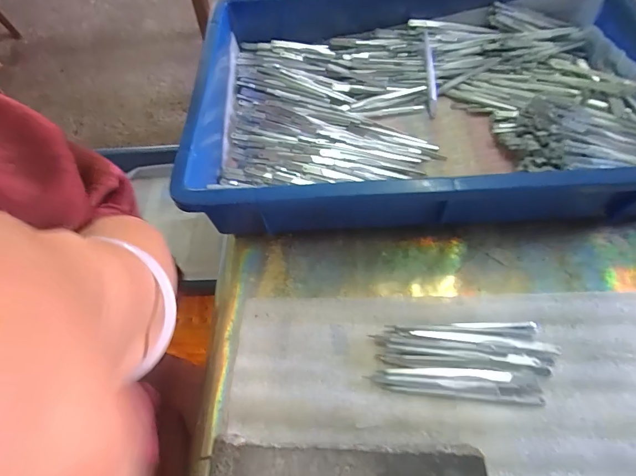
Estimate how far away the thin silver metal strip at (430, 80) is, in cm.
42.5
